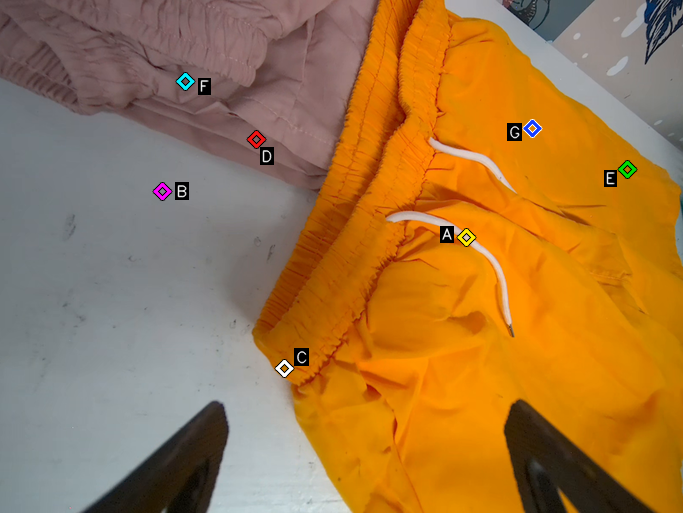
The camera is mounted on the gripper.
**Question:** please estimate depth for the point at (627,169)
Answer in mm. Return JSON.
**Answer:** {"result_mm": 328}

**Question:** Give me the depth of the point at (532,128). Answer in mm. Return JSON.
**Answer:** {"result_mm": 282}

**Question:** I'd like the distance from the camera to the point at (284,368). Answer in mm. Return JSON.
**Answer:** {"result_mm": 160}

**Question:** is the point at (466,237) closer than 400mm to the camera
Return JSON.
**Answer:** {"result": true}

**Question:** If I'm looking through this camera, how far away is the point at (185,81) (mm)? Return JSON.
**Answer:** {"result_mm": 174}

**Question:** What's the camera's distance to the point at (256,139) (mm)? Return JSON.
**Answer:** {"result_mm": 188}

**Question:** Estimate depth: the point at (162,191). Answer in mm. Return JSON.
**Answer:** {"result_mm": 176}

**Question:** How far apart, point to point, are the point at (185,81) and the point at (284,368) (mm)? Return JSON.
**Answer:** {"result_mm": 164}

